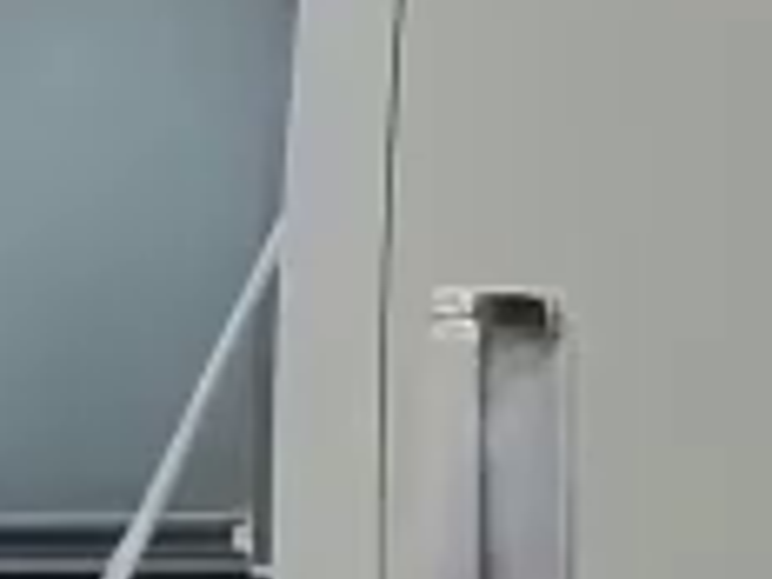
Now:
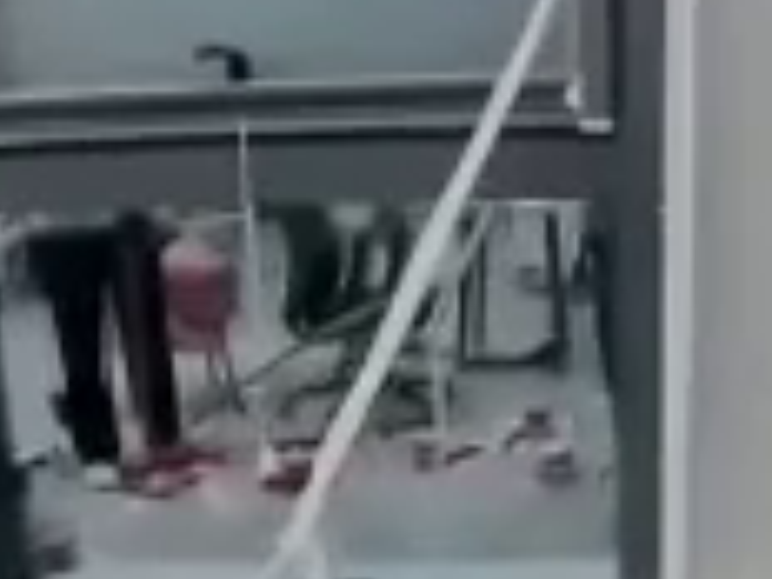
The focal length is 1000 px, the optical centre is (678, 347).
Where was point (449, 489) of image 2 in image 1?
out of view
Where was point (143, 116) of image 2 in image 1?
out of view
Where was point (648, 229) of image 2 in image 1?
out of view
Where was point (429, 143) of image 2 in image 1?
out of view
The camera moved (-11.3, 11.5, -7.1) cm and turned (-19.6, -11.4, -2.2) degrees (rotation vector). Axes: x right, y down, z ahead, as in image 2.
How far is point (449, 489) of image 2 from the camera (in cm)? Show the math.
Match in image 1: out of view, so can't triangulate
Estimated depth ≈ 128.7 cm
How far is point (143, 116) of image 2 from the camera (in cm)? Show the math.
Match in image 1: out of view, so can't triangulate
Estimated depth ≈ 101.1 cm
